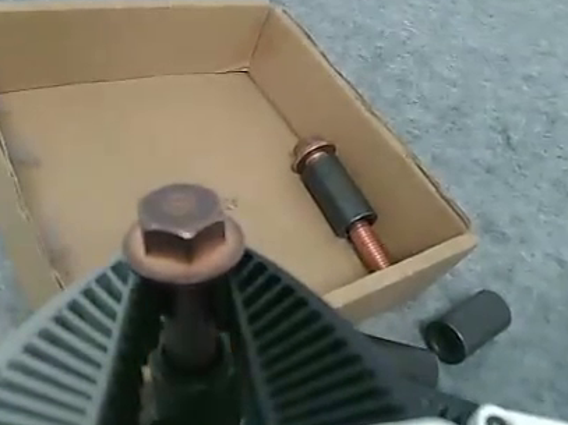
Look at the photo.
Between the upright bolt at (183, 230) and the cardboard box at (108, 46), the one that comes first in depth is the upright bolt.
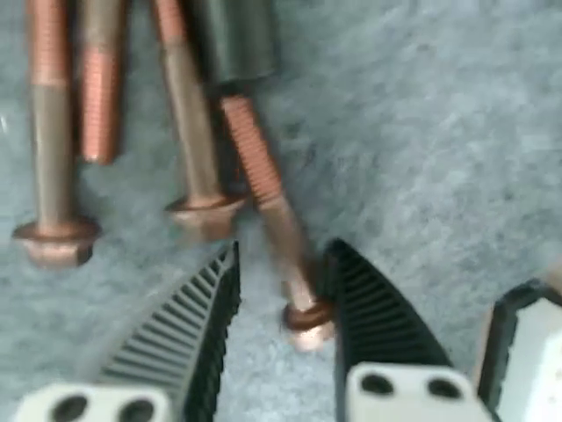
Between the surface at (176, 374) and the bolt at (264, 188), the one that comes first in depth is the surface at (176, 374).
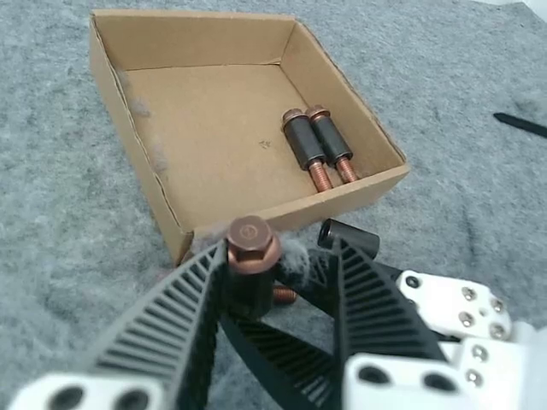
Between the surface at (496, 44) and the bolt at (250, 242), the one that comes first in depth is the bolt at (250, 242).
